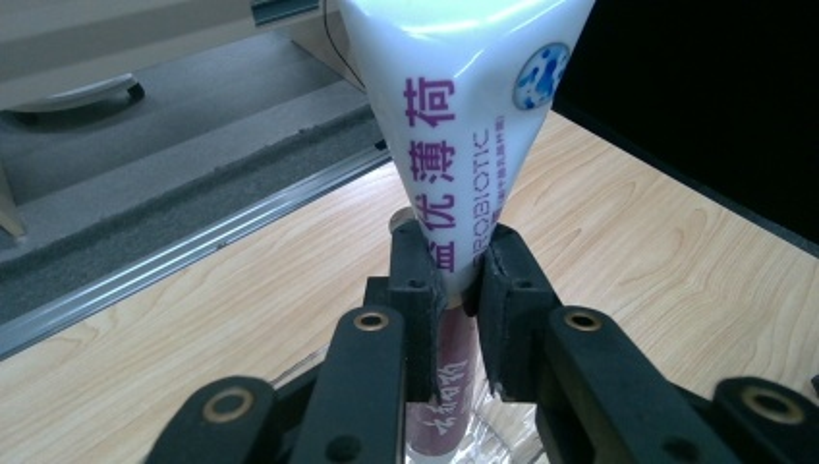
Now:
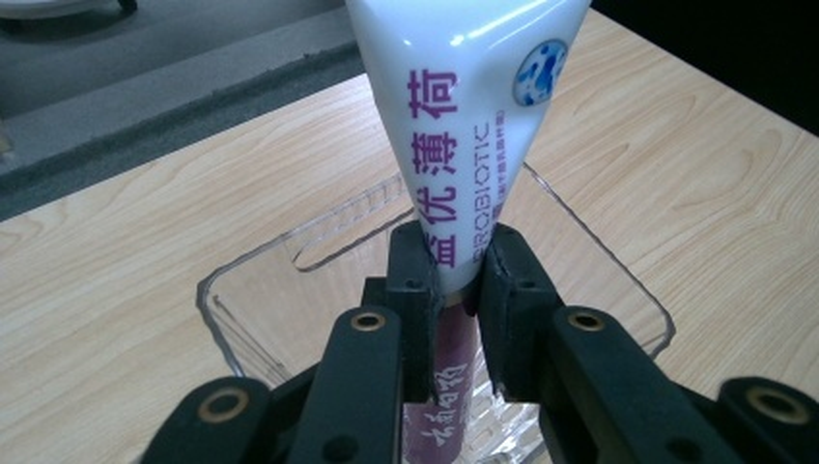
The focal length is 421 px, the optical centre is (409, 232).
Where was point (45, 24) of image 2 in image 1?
[59, 114]
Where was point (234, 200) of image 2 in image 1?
[255, 298]
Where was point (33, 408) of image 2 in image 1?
out of view
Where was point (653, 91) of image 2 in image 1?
[600, 180]
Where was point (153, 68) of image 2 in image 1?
[159, 150]
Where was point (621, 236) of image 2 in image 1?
hidden
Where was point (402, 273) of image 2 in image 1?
on the gripper
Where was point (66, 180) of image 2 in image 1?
[76, 260]
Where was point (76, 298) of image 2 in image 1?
[129, 393]
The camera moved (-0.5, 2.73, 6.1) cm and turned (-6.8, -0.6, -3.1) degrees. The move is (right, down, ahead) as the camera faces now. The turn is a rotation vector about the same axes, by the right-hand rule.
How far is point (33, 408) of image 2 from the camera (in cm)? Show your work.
Same point in image 1: out of view, so can't triangulate
Depth ~ 19.9 cm
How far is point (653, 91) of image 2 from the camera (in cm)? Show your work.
Same point in image 1: (600, 180)
Lens distortion: small
With the camera's turn undone = (600, 180) rotated by (6.8, 0.6, 3.1) degrees = (613, 139)
Parallax in y = 139 - 91 = 48 px
Pixels from centre = 139 - 232 = -93 px
Depth = (focal length * move down - pixels from centre * move ahead) / parallax = (421 * 2.73 - (-93) * 6.1) / 48 = (1149.33 - (-567.3)) / 48 = 1716.63 / 48 = 35.8 cm
